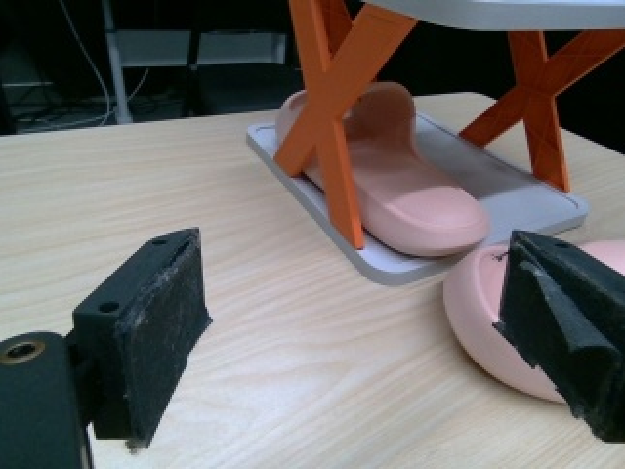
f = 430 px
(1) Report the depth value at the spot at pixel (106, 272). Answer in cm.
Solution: approx. 27.2 cm
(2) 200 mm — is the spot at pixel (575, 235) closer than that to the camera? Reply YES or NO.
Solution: NO
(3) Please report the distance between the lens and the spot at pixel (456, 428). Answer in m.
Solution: approx. 0.207 m
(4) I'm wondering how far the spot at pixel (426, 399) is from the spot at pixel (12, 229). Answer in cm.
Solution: approx. 29.4 cm
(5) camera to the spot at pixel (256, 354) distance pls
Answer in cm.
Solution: approx. 23.2 cm
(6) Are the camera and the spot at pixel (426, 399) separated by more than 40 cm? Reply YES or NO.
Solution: NO
